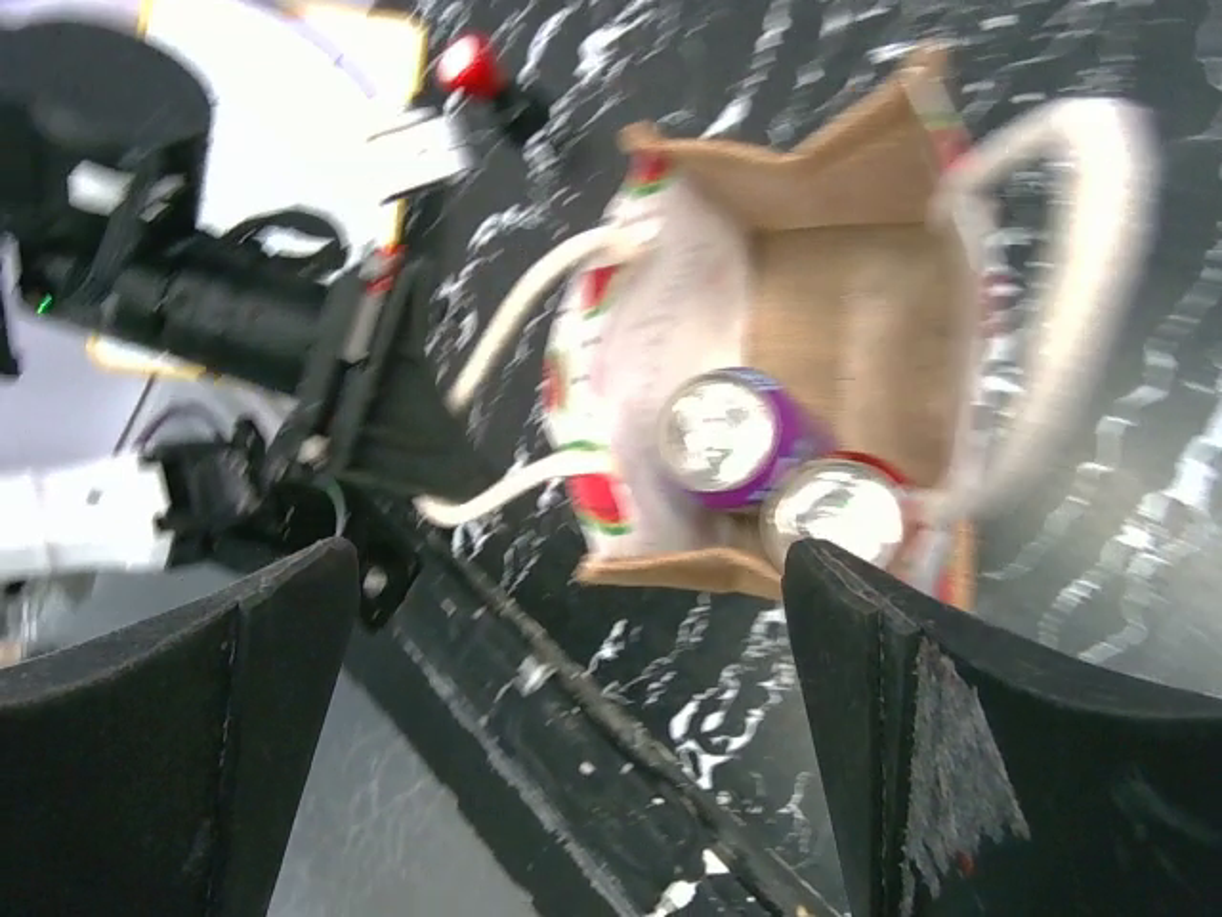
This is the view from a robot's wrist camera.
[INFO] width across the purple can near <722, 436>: 6.3 cm
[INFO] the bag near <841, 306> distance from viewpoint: 42.3 cm
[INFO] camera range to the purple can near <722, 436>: 32.9 cm
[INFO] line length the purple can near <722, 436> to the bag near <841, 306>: 14.6 cm
